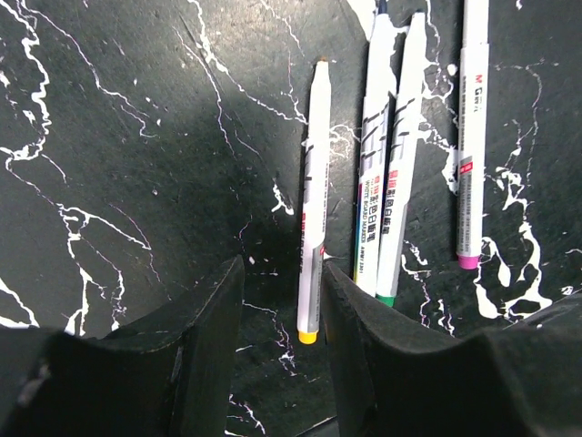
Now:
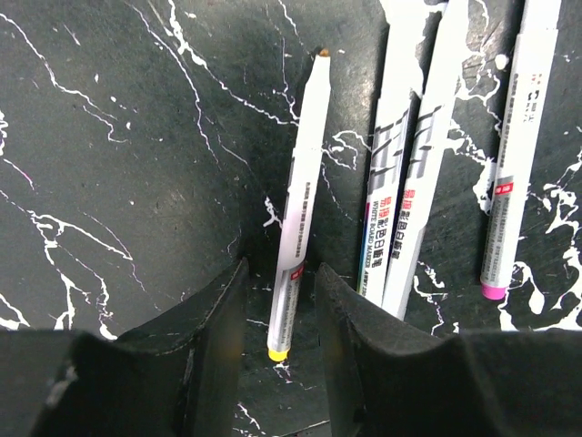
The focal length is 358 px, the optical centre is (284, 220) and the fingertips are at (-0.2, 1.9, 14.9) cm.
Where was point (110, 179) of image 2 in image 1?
[137, 171]
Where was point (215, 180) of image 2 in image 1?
[231, 170]
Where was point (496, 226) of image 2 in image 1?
[463, 200]
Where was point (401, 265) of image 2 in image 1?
[391, 241]
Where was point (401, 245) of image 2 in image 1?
[390, 220]
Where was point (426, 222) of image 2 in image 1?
[407, 201]
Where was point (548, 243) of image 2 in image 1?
[506, 219]
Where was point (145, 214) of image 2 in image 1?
[166, 203]
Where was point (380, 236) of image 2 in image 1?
[372, 211]
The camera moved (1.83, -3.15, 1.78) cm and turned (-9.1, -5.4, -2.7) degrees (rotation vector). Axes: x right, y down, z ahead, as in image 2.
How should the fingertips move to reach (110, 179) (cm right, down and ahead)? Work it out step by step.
Match in image 1: (137, 171)
Lens distortion: small
With the camera's turn undone = (137, 171) rotated by (9.1, 5.4, 2.7) degrees = (174, 108)
Disparity in y = 108 - 179 = -71 px
Pixels from centre = 108 - 220 = -112 px
Depth = (focal length * move down - pixels from centre * move ahead) / disparity = (358 * (-3.15) - (-112) * 1.78) / (-71) = (-1127.7 - (-199.36)) / (-71) = -928.34 / (-71) = 13.1 cm
Right of the camera = (x - centre x) * depth / focal length = (110 - 284) * 13.1 / 358 = -6.4 cm
Down from the camera = (y - centre y) * depth / focal length = (179 - 220) * 13.1 / 358 = -1.5 cm
From the fingertips = (right, down, depth) - fingertips = (-6.4, -1.5, 13.1) - (-0.2, 1.9, 14.9) = (-6.2, -3.4, -1.8) cm
If I closed now, would that point be between the fingertips? no
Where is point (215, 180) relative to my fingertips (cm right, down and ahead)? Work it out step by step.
Match in image 1: (231, 170)
Lens distortion: small
With the camera's turn undone = (231, 170) rotated by (9.1, 5.4, 2.7) degrees = (268, 109)
Disparity in y = 109 - 180 = -71 px
Pixels from centre = 109 - 220 = -111 px
Depth = (focal length * move down - pixels from centre * move ahead) / disparity = (358 * (-3.15) - (-111) * 1.78) / (-71) = (-1127.7 - (-197.58)) / (-71) = -930.12 / (-71) = 13.1 cm
Right of the camera = (x - centre x) * depth / focal length = (215 - 284) * 13.1 / 358 = -2.5 cm
Down from the camera = (y - centre y) * depth / focal length = (180 - 220) * 13.1 / 358 = -1.5 cm
From the fingertips = (right, down, depth) - fingertips = (-2.5, -1.5, 13.1) - (-0.2, 1.9, 14.9) = (-2.3, -3.4, -1.8) cm
If I closed now, would that point be between the fingertips? no
